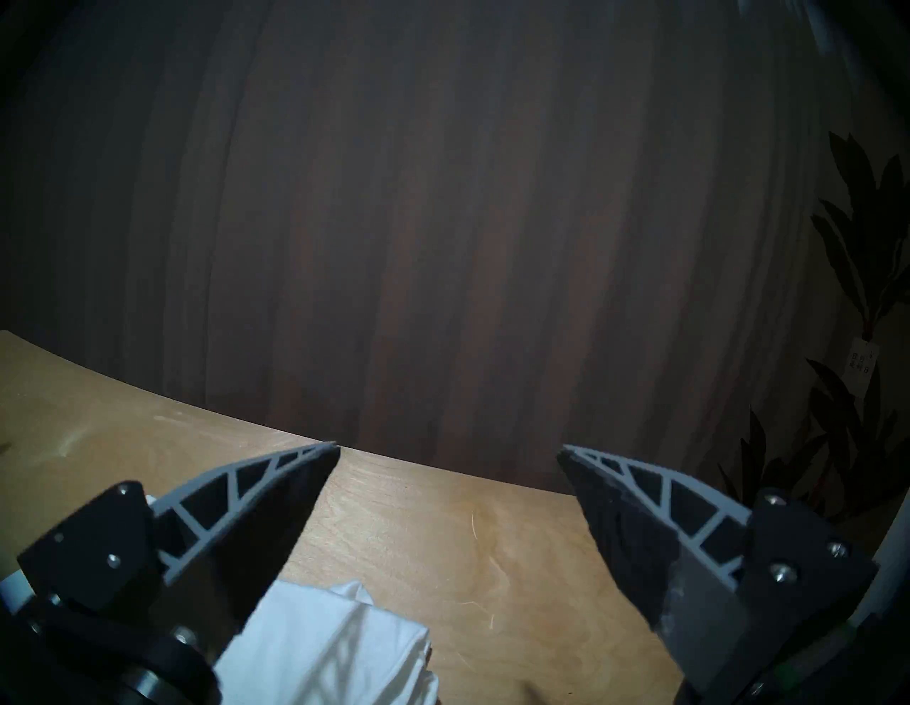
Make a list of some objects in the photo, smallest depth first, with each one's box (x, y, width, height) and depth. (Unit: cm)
white cloth: [215, 581, 223, 124]; 13.2 cm
dark green leafy plant: [718, 410, 108, 97]; 68.4 cm
grey curtain: [0, 0, 906, 490]; 80.9 cm

